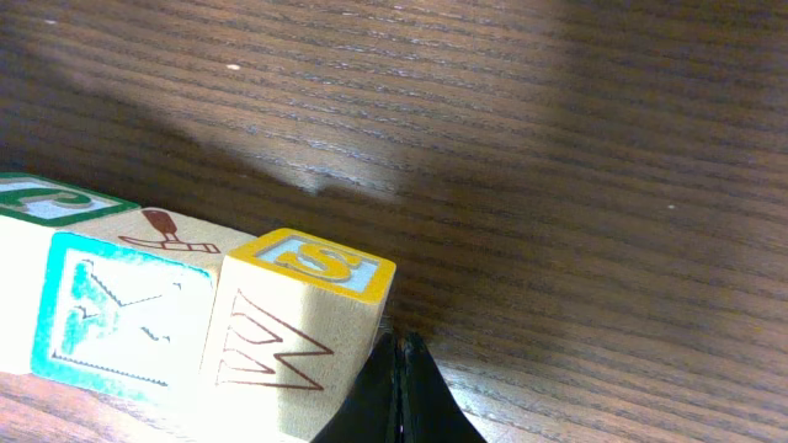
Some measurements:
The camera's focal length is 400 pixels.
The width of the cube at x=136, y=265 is 0.032 meters.
